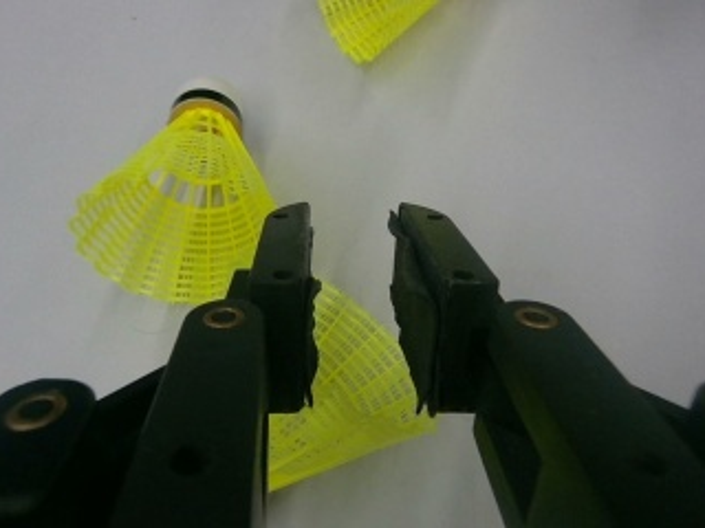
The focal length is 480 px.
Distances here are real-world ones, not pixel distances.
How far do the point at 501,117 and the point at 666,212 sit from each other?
0.200 ft

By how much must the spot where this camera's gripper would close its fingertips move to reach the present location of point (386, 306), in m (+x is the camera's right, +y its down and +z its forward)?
(0.013, 0.019, 0.051)

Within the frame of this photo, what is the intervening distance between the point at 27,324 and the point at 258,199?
0.105 meters

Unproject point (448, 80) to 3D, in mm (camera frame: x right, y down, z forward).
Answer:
(36, -69, 183)

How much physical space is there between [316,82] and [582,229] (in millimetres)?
113

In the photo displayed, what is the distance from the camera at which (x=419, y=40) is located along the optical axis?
0.624 feet

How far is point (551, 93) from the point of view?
0.174 m

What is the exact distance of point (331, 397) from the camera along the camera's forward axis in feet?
0.472

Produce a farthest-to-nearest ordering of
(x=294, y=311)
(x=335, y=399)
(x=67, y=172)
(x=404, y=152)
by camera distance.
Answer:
1. (x=67, y=172)
2. (x=404, y=152)
3. (x=335, y=399)
4. (x=294, y=311)

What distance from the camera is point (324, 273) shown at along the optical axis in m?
0.166

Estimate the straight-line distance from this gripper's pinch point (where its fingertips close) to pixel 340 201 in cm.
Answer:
6.8

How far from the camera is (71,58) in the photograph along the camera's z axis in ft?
0.715

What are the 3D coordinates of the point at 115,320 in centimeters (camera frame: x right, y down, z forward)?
(-8.8, 2.1, 17.2)

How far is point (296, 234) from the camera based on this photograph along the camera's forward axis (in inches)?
3.89

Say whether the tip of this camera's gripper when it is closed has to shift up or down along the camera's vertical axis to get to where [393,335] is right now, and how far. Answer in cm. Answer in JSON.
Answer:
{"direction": "down", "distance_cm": 2.7}

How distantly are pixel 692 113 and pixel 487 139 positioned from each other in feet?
0.214

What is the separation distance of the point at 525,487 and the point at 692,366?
98 millimetres

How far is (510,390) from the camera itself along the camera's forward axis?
0.073 metres

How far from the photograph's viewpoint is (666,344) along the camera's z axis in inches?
5.67

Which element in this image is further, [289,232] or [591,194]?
[591,194]

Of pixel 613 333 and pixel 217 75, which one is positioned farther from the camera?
pixel 217 75

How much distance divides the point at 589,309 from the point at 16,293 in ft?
0.685

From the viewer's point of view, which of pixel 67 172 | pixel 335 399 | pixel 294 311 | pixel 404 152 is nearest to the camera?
pixel 294 311

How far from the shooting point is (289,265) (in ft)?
0.282

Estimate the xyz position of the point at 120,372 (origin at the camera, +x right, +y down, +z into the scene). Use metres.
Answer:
(-0.083, 0.039, 0.165)

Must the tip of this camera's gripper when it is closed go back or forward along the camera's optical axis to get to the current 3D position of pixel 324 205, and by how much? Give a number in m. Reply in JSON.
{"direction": "forward", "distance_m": 0.066}

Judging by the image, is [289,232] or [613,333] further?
[613,333]
